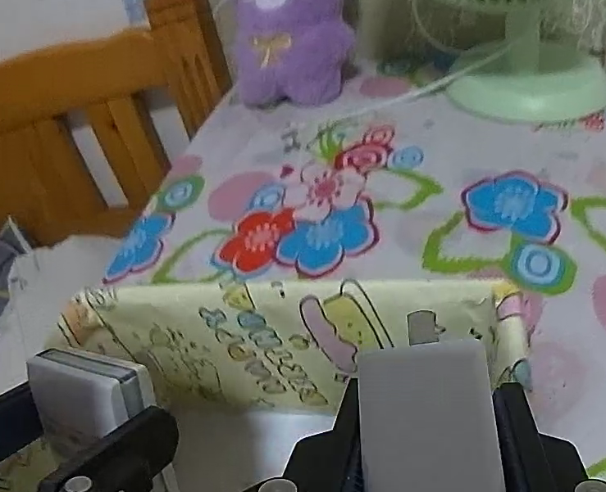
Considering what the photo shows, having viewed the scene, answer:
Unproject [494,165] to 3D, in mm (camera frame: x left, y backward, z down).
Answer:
(-149, -374, -65)

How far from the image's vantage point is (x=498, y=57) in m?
0.449

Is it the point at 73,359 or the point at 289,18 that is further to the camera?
the point at 289,18

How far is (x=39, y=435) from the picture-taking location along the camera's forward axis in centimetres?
14.9

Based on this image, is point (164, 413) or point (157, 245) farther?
point (157, 245)

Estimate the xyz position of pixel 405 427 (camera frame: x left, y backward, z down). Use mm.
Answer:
(-18, -87, 33)

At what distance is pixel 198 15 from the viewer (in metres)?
0.548

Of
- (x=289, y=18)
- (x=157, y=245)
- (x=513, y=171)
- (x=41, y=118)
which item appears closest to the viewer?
(x=513, y=171)

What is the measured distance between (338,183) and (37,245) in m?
0.750

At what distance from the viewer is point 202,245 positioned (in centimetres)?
38.9

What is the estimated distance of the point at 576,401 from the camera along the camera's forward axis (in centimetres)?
21.6

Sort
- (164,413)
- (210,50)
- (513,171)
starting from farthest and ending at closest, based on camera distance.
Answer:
1. (210,50)
2. (513,171)
3. (164,413)

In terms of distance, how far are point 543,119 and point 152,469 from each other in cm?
41.3

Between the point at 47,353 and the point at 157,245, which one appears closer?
the point at 47,353

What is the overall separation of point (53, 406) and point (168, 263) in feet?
0.799

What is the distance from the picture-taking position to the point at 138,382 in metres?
0.142

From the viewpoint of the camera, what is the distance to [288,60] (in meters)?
0.490

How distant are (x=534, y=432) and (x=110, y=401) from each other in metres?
0.111

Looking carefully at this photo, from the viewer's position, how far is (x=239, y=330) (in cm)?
20.5

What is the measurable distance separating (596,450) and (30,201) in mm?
922

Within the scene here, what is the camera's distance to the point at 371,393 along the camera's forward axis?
0.093 m

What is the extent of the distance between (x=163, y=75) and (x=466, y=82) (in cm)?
38.0

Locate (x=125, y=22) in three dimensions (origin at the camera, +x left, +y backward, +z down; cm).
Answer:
(25.6, -61.2, -29.7)
